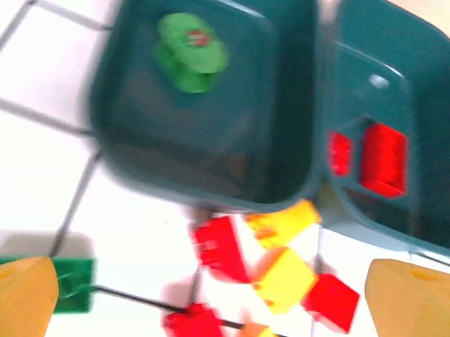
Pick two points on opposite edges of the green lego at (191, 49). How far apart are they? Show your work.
Real span: about 5.2 cm
Edge pixels: (164, 69), (214, 34)
Span in pixels = sqrt((214 - 164)^2 + (69 - 34)^2) = 61 px
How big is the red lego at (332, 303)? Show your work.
Real span: about 3.5 cm
Edge pixels: (311, 288), (352, 317)
Span in pixels = sqrt((352 - 311)^2 + (317 - 288)^2) = 50 px
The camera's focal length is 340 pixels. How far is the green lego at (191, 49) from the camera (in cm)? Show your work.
Distance = focal length * real span / span in pixels = 340 * 5.2 / 61 = 29.0 cm
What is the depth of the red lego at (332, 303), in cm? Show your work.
Distance = focal length * real span / span in pixels = 340 * 3.5 / 50 = 23.8 cm
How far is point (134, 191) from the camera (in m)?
0.25
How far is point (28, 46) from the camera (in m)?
0.27
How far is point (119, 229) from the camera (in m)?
0.24
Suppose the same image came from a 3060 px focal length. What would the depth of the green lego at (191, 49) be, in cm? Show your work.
Distance = focal length * real span / span in pixels = 3060 * 5.2 / 61 = 260.9 cm
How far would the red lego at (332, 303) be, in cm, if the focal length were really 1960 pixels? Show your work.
Distance = focal length * real span / span in pixels = 1960 * 3.5 / 50 = 137.2 cm
